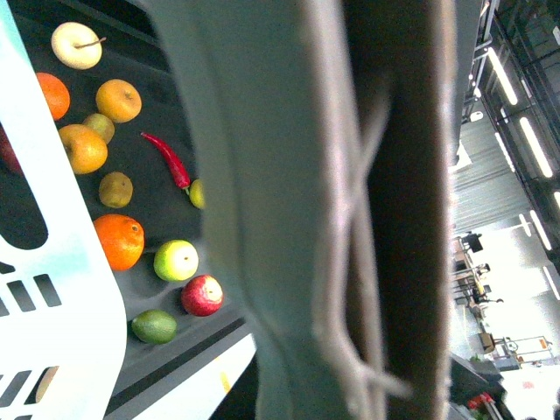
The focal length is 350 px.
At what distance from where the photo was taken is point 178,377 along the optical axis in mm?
603

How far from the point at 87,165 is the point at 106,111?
159 millimetres

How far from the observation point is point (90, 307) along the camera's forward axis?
0.698 feet

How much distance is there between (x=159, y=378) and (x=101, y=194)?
1.069 ft

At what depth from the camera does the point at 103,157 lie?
1.905 ft

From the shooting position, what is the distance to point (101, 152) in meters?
0.572

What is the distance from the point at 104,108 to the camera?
2.162 feet

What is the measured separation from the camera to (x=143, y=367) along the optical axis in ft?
1.866

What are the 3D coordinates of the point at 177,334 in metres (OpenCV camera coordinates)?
(-0.192, 0.227, 0.653)

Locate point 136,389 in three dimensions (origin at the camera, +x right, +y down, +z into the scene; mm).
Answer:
(-222, 273, 536)

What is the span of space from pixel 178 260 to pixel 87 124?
0.289 meters

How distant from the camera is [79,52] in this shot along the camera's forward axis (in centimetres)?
63.1

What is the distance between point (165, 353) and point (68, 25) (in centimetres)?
61.0

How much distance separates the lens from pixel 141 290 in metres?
0.623

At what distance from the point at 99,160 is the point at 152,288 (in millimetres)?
245

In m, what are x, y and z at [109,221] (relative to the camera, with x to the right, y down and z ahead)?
(-0.256, 0.012, 0.523)

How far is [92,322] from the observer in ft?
0.700

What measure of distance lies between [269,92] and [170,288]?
0.666m
